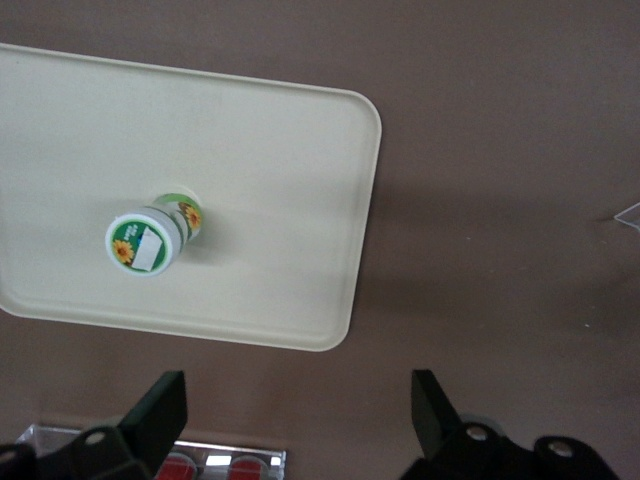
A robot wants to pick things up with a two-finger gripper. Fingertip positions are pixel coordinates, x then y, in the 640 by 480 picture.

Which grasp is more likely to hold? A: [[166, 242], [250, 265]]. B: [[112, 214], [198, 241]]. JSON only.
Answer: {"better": "B", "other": "finger_hits_object"}

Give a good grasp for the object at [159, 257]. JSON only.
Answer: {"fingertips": [[124, 198], [185, 267]]}

